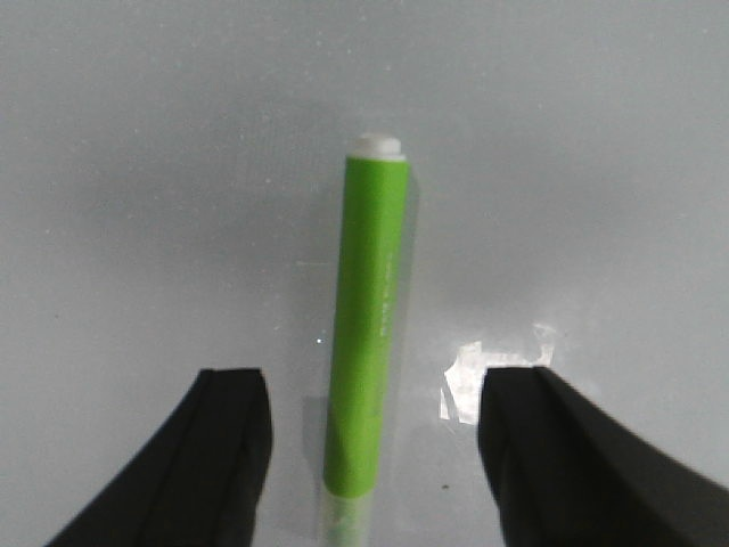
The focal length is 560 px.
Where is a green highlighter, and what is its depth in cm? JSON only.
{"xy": [376, 177], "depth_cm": 13.0}
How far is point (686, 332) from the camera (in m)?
0.150
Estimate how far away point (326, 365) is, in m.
0.160
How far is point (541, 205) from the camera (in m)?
0.146
